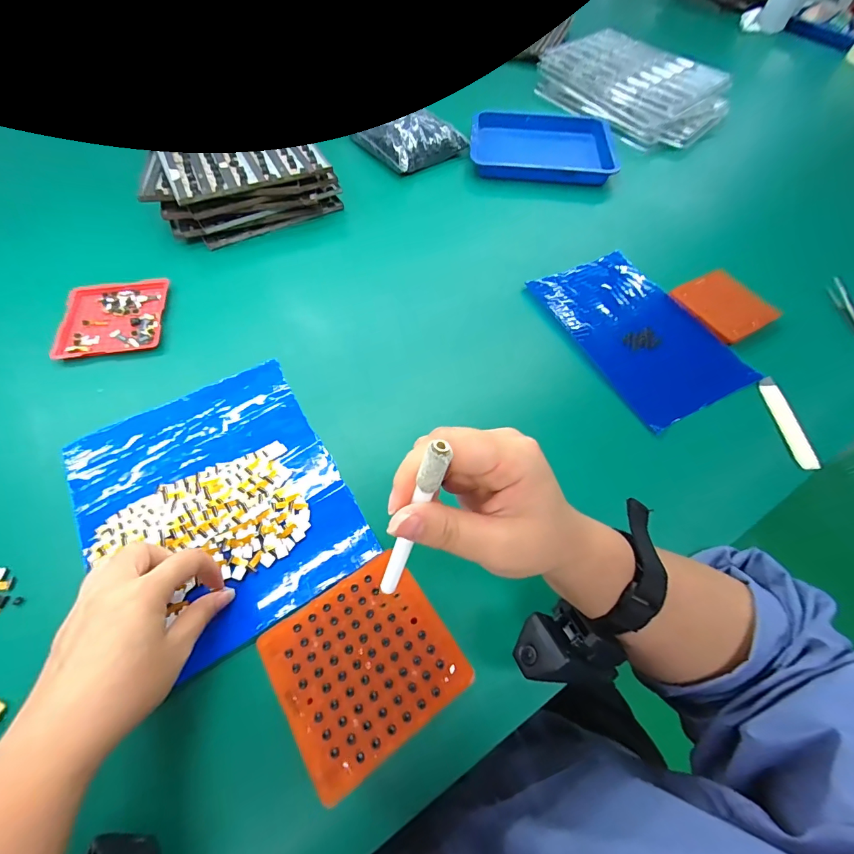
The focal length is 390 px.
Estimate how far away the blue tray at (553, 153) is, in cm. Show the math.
Edges: (470, 143), (614, 153)
Actual span ≈ 22.8 cm
Apparent span = √((614 − 470)² + (153 − 143)²) = 144 px
Depth = focal length × actual span / apparent span = 390 × 22.8 / 144 = 61.8 cm
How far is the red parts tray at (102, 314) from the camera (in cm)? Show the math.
Edges: (50, 358), (168, 280)
Actual span ≈ 15.1 cm
Apparent span = √((168 − 50)² + (358 − 280)²) = 141 px
Depth = focal length × actual span / apparent span = 390 × 15.1 / 141 = 41.8 cm
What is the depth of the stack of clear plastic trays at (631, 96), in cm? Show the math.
Edges: (541, 56), (718, 123)
Actual span ≈ 33.2 cm
Apparent span = √((718 − 541)² + (123 − 56)²) = 189 px
Depth = focal length × actual span / apparent span = 390 × 33.2 / 189 = 68.5 cm
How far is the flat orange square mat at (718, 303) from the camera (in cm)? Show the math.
Edges: (670, 292), (780, 315)
Actual span ≈ 12.9 cm
Apparent span = √((780 − 670)² + (315 − 292)²) = 112 px
Depth = focal length × actual span / apparent span = 390 × 12.9 / 112 = 44.9 cm
